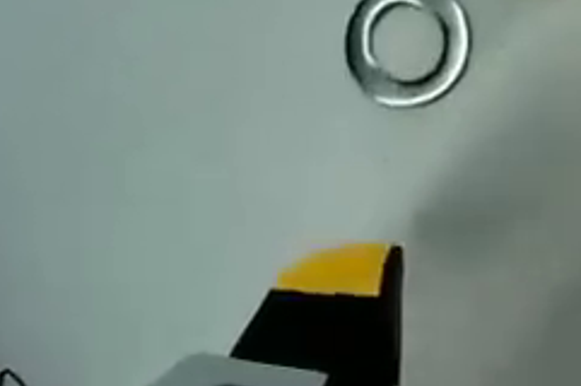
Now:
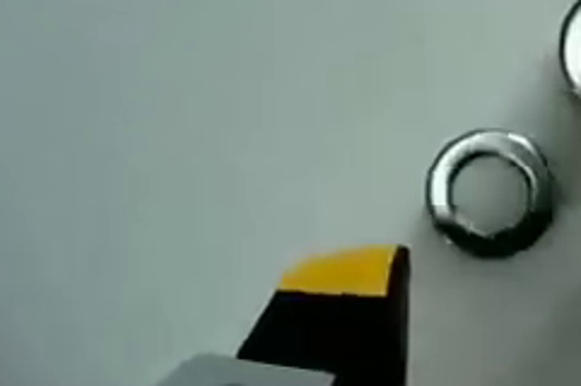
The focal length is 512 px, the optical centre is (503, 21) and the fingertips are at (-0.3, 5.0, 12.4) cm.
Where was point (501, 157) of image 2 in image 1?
[422, 11]
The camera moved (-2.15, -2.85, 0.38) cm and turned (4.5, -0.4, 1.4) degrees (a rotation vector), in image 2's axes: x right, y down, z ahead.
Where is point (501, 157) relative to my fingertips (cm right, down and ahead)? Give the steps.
Match in image 1: (422, 11)
Lens distortion: small
Corrected for the turn = (422, 11) rotated by (-4.5, 0.4, -1.4) degrees = (426, 53)
Disparity in y = 53 - 157 = -104 px
Pixels from centre = 53 - 21 = 32 px
Depth = (focal length · move down - pixels from centre · move ahead) / disparity = (512 · (-2.85) - 32 · 0.38) / (-104) = (-1459.2 - 12.16) / (-104) = -1471.36 / (-104) = 14.1 cm
Right of the camera = (x - centre x) · depth / focal length = (501 - 503) · 14.1 / 512 = -0.1 cm
Down from the camera = (y - centre y) · depth / focal length = (157 - 21) · 14.1 / 512 = 3.7 cm
From the fingertips = (right, down, depth) - fingertips = (-0.1, 3.7, 14.1) - (-0.3, 5.0, 12.4) = (0.2, -1.3, 1.7) cm
Between the fingers? no
